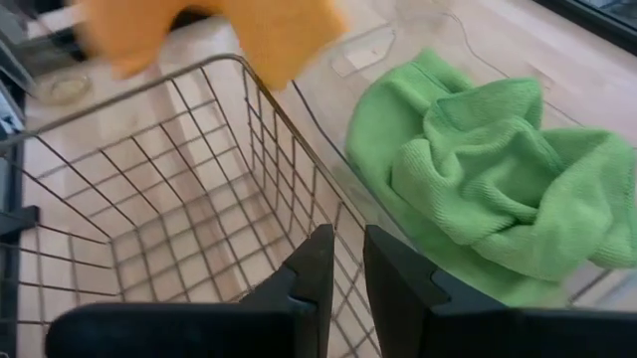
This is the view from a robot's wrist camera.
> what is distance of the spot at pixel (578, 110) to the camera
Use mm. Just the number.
358
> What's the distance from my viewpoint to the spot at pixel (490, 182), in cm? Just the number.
21.7
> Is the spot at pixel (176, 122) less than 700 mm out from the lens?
Yep.
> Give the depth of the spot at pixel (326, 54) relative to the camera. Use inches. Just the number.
17.6
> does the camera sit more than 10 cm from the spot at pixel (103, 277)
Yep.
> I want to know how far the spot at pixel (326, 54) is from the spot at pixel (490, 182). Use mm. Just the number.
310
